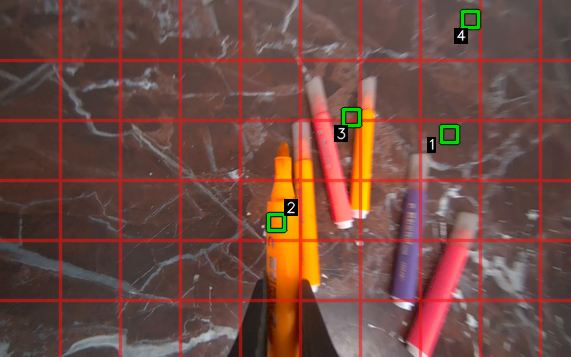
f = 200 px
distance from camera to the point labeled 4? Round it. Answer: 28cm
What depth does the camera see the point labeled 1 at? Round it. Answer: 23cm
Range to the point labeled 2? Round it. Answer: 9cm
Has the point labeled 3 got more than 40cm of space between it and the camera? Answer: no
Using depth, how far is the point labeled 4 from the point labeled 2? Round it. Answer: 39cm
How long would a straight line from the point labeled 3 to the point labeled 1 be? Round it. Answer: 12cm
